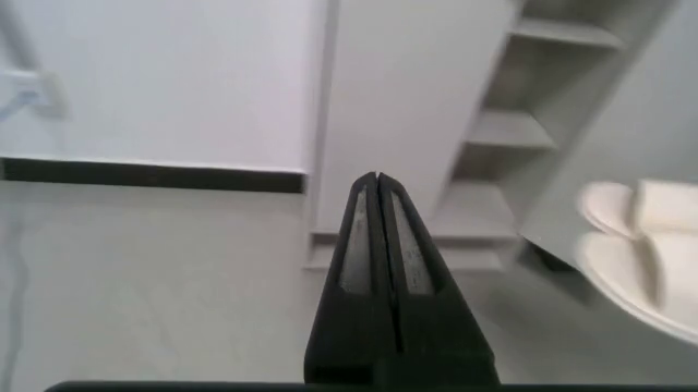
1. What's the camera's distance to the spot at pixel (512, 298)?
A. 376 millimeters
B. 787 millimeters
B. 787 millimeters
2. Estimate depth: the spot at pixel (467, 215).
A. 4734 millimeters
B. 1382 millimeters
C. 2558 millimeters
D. 747 millimeters
D. 747 millimeters
3. distance from the spot at pixel (44, 372) to the spot at pixel (444, 86)?
A. 760 millimeters
B. 1391 millimeters
A. 760 millimeters
4. How far does the spot at pixel (44, 372) lie from the point of view of this shot?
A. 864 millimeters
B. 574 millimeters
C. 382 millimeters
B. 574 millimeters
5. What depth does the camera see the spot at pixel (444, 86) at?
A. 474 millimeters
B. 156 millimeters
C. 272 millimeters
A. 474 millimeters
6. The spot at pixel (494, 166) is how far from the camera?
A. 513 millimeters
B. 821 millimeters
B. 821 millimeters
